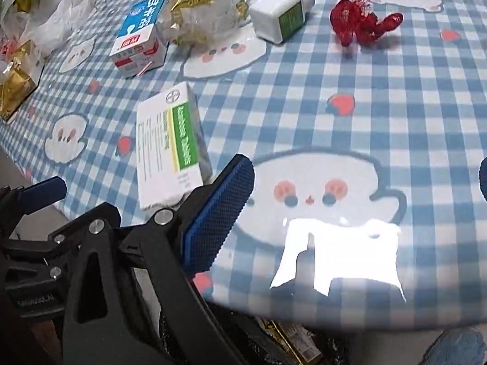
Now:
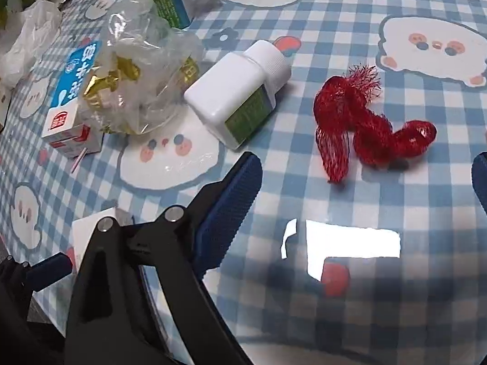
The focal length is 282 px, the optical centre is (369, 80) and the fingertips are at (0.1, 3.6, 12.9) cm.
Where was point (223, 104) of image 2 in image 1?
[277, 8]
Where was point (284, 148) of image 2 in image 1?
[311, 42]
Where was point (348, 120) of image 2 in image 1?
[352, 21]
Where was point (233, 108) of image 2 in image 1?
[284, 10]
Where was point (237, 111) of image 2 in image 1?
[286, 13]
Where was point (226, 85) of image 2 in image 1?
out of view
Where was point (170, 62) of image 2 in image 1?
out of view
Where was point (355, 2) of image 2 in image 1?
out of view
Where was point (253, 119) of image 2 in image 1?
[292, 24]
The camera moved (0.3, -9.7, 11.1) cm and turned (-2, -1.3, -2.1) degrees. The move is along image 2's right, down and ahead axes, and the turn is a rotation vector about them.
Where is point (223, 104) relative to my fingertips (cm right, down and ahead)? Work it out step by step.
Same point in image 1: (277, 8)
Lens distortion: too large to triangulate
Depth ≈ 14.8 cm
Right of the camera ≈ -8.5 cm
Down from the camera ≈ 1.4 cm
Offset = (right, down, depth) − fingertips = (-8.5, 1.4, 14.8) − (0.1, 3.6, 12.9) = (-8.6, -2.2, 1.9) cm
Between the fingers? no
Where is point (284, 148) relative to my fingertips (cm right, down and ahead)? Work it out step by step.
Same point in image 1: (311, 42)
Lens distortion: small
Without the rotation = (311, 42) rotated by (2, 1.3, 2.1) degrees = (319, 30)
Disparity in y = 30 − 148 = -118 px
Pixels from centre = 30 − 80 = -50 px
Depth = (focal length × move down − pixels from centre × move ahead) / disparity = (282 × (-9.7) − (-50) × 11.1) / (-118) = (-2735.4 − (-555)) / (-118) = -2180.4 / (-118) = 18.5 cm
Right of the camera ≈ -5.9 cm
Down from the camera ≈ 4.7 cm
Offset = (right, down, depth) − fingertips = (-5.9, 4.7, 18.5) − (0.1, 3.6, 12.9) = (-6.0, 1.1, 5.6) cm
Between the fingers? no
